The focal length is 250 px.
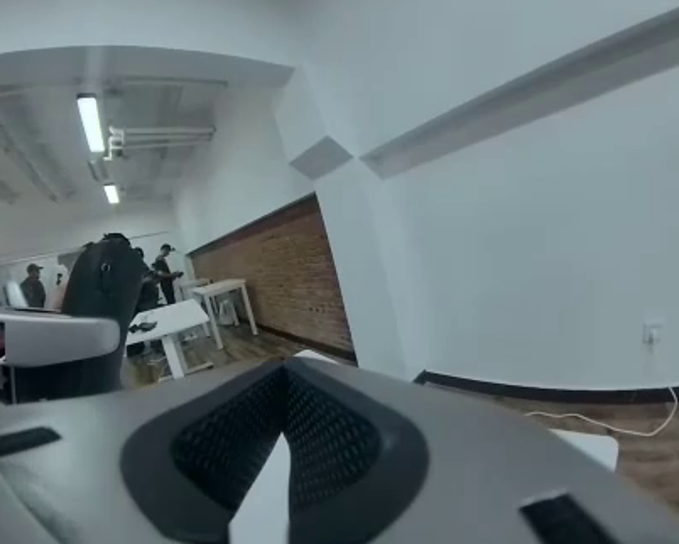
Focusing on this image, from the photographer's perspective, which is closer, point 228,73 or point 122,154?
point 228,73

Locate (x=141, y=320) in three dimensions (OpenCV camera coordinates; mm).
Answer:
(-1354, 394, 1464)

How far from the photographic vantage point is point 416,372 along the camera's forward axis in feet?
4.774

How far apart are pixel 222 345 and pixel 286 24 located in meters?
2.978

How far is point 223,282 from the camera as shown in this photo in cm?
318.1

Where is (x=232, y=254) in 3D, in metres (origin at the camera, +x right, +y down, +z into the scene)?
(-1.342, -0.198, 3.015)

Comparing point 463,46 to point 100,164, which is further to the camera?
point 100,164

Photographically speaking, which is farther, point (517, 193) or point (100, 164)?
point (100, 164)

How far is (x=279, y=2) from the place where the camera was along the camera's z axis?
3.177ft

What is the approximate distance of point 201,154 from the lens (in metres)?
2.762

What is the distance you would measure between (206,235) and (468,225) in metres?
3.345

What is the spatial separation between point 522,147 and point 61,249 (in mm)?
6175

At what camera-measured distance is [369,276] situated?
139.1 centimetres

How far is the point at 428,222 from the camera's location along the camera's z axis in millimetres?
1226

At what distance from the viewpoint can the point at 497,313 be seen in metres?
1.124

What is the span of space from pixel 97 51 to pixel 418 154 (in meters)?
1.475

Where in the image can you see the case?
(105,276)

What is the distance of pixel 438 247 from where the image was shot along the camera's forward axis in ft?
4.045
